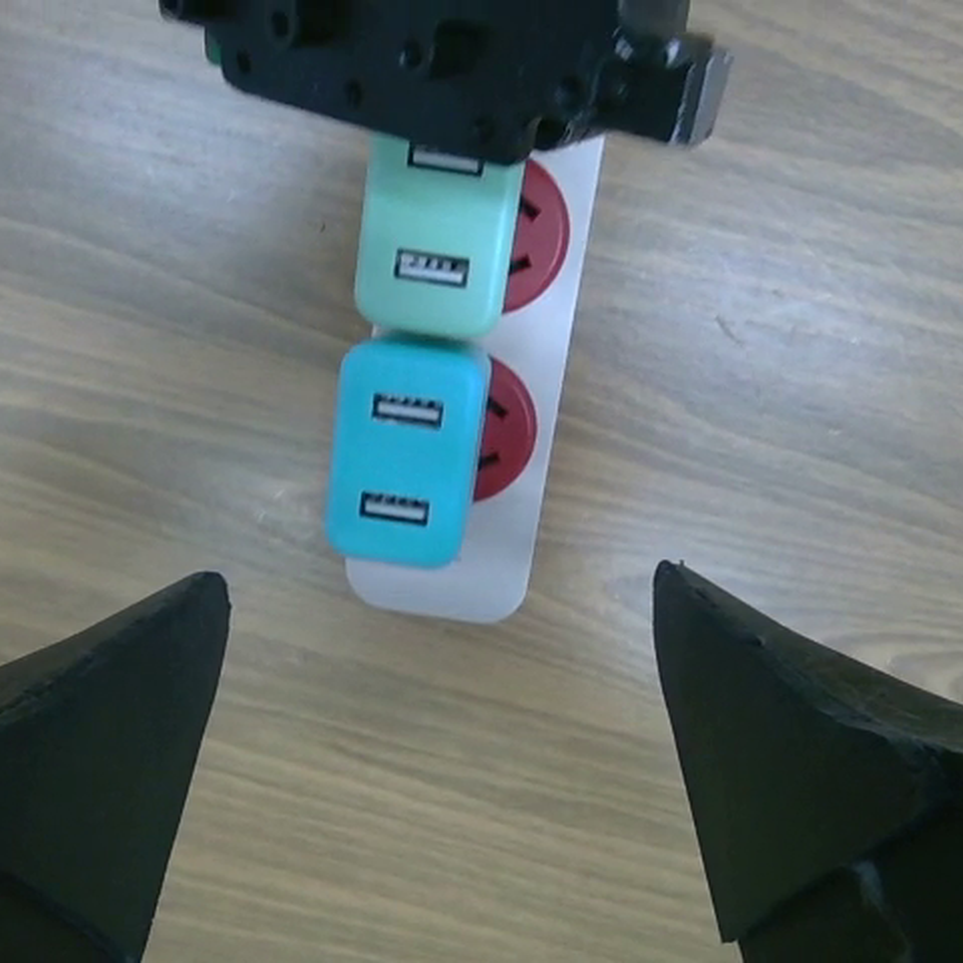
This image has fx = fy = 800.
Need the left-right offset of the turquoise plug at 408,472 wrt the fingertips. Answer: left by 5 mm
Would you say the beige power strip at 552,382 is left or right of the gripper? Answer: right
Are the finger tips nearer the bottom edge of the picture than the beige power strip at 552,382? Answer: yes
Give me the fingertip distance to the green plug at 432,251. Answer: 61 mm
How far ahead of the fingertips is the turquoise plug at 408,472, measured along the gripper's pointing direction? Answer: 12 mm
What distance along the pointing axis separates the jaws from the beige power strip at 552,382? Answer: 56 mm
